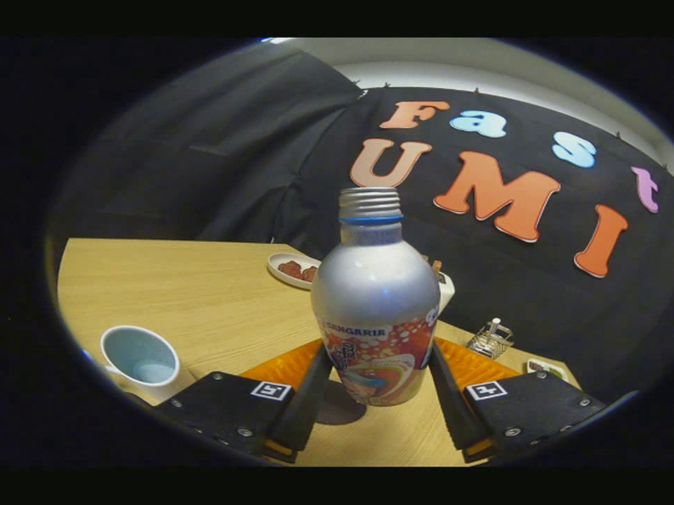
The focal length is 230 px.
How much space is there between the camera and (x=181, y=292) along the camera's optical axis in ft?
1.123

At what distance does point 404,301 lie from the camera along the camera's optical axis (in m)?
0.090

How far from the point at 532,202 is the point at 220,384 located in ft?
2.741

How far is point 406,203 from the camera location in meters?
0.776

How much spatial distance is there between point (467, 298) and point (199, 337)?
2.428ft

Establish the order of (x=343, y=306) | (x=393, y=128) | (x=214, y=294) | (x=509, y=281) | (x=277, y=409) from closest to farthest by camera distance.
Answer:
(x=277, y=409) → (x=343, y=306) → (x=214, y=294) → (x=509, y=281) → (x=393, y=128)

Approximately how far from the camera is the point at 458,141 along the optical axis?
0.649 m

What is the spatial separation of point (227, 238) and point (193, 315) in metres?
0.563

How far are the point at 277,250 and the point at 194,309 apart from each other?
0.484m

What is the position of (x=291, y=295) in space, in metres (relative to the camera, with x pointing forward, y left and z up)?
(0.506, 0.105, -0.110)

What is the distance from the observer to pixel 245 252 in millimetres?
657

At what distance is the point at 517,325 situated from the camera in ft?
1.790

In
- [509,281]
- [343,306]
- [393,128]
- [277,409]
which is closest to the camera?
[277,409]

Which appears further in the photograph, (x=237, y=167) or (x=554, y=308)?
(x=237, y=167)

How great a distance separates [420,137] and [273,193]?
24.23 inches

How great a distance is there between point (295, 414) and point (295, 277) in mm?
510

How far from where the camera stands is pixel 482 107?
0.575 meters

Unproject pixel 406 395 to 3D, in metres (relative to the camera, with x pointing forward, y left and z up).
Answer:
(0.119, -0.042, -0.108)

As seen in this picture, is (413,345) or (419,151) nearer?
(413,345)

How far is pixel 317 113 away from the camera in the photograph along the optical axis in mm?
817

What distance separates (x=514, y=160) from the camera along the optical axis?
1.766ft

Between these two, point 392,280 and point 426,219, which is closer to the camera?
point 392,280

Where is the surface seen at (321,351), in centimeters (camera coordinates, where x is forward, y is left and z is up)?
(12.9, 1.2, -6.9)
